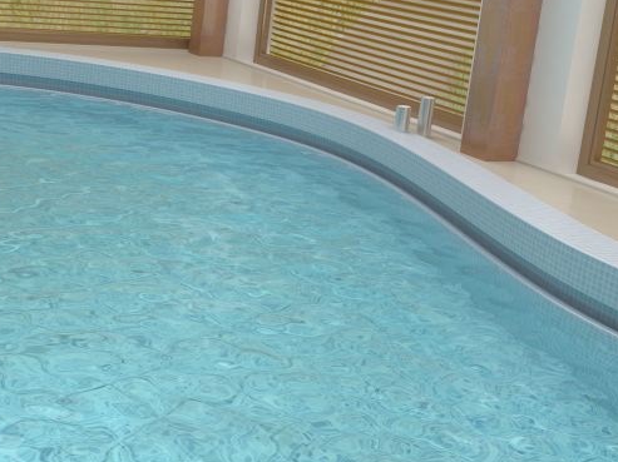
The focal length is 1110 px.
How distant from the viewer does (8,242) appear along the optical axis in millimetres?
5864

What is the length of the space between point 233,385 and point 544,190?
3744 millimetres

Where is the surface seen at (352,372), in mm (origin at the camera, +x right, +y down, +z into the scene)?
(179, 593, 4815)

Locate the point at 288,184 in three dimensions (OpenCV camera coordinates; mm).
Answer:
(-145, -333, 8000)

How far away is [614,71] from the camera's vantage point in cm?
807

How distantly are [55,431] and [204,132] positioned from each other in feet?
19.1

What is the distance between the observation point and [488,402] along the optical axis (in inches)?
186

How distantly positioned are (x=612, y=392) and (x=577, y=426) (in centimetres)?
48

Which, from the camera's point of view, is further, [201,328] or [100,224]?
[100,224]

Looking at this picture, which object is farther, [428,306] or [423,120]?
[423,120]

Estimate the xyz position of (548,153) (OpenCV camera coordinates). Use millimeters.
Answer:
(1714, -570, 8250)

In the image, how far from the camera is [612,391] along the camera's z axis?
5.04 metres

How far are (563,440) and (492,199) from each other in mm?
2537

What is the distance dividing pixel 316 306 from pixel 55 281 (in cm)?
129

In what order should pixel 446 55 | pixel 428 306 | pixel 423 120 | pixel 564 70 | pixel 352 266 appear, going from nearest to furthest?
pixel 428 306 < pixel 352 266 < pixel 564 70 < pixel 423 120 < pixel 446 55

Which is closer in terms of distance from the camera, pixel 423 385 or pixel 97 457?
pixel 97 457

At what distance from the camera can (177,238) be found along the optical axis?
6.35 m

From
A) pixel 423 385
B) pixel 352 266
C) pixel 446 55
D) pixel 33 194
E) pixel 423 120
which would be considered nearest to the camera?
pixel 423 385

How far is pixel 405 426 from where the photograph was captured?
14.4 feet

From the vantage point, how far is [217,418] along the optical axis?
4195mm

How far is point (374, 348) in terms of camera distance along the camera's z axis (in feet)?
16.8

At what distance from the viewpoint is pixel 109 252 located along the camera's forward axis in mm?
5934

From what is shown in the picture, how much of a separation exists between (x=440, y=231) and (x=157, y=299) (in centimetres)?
253
